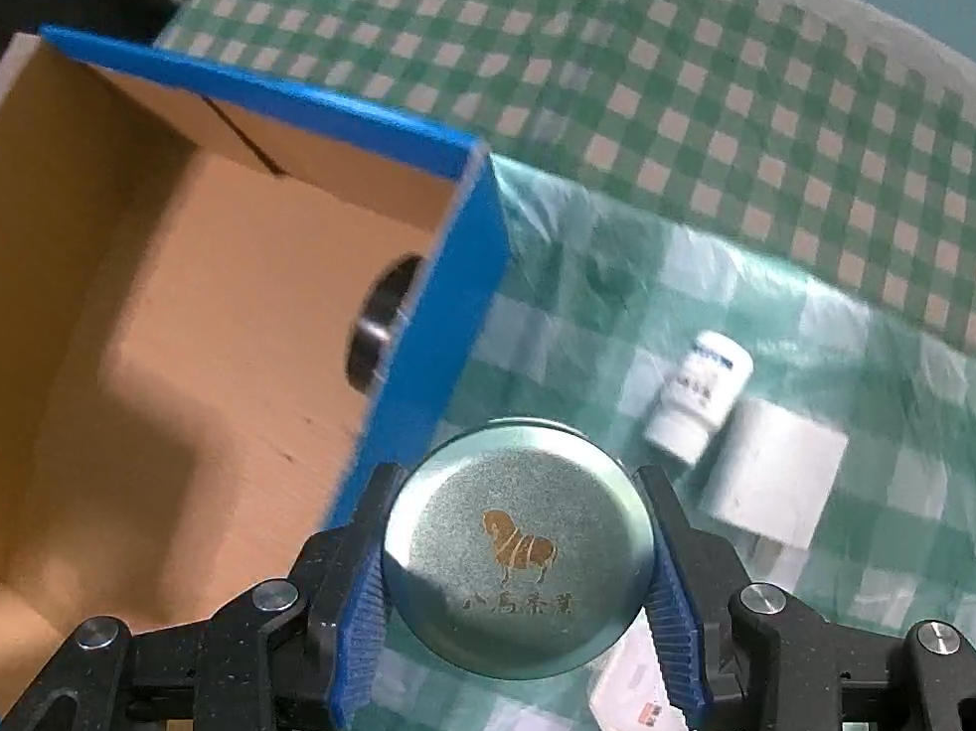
Question: Out of the white bottle at pixel (705, 386) and the round green tin, which is closer in?
(A) the white bottle
(B) the round green tin
Answer: B

Question: What depth does the camera see the box at pixel (120, 418) at?
(A) 0.265 metres
(B) 0.140 metres
Answer: A

Question: Quick check: how far is the box at pixel (120, 418) from the round green tin at pixel (518, 543)?
(A) 0.167 metres
(B) 0.271 metres
Answer: B

Question: So how long's the white bottle at pixel (705, 386)?
(A) 0.081 metres
(B) 0.050 metres
Answer: B

